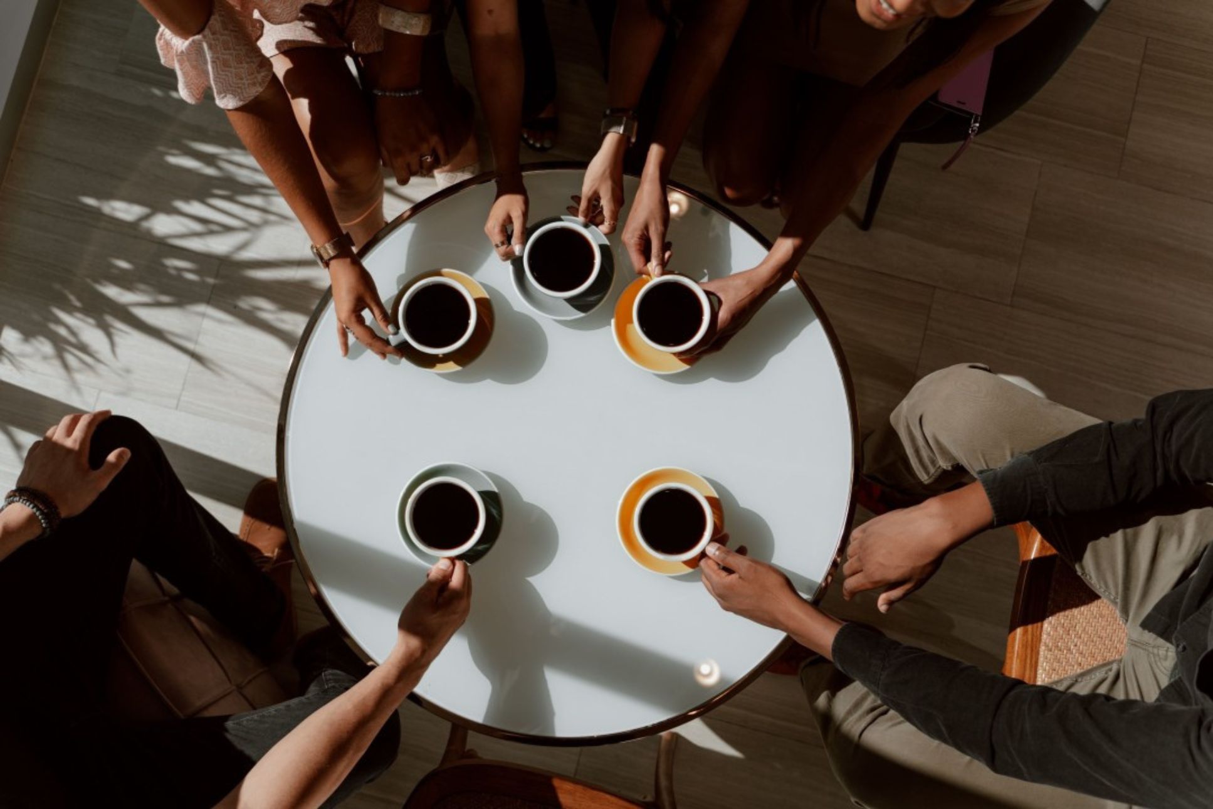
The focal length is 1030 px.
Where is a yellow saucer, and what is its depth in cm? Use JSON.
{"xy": [635, 498], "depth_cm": 129.7}
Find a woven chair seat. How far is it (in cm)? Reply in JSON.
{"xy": [1057, 618], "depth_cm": 148.7}
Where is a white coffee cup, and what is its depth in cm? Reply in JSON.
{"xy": [461, 546], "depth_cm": 126.0}
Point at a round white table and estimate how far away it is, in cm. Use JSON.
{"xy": [569, 479], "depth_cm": 133.9}
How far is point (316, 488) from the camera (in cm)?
136.0
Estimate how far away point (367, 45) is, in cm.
156.4
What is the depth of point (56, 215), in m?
1.98
